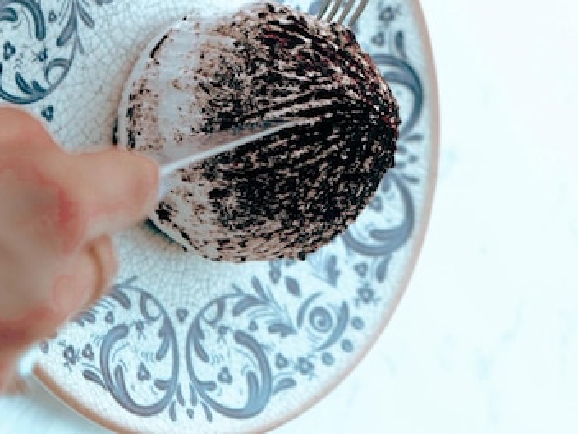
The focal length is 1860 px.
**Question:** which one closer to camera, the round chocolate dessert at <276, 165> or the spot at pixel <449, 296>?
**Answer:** the round chocolate dessert at <276, 165>

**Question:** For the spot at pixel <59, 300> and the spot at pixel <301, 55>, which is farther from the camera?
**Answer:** the spot at pixel <301, 55>

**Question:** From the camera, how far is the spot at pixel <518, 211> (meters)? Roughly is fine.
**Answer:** 0.77 metres

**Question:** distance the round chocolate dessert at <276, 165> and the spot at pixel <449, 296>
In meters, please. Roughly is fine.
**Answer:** 0.18 metres

